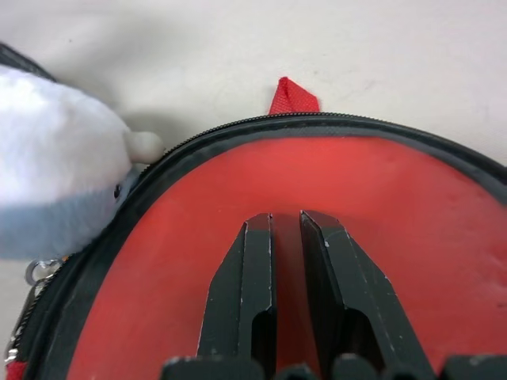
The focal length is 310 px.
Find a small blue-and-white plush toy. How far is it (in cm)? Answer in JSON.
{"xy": [69, 153], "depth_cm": 9.4}
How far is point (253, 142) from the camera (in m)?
0.13
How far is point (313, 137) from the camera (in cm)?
12.6
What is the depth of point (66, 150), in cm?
9.4
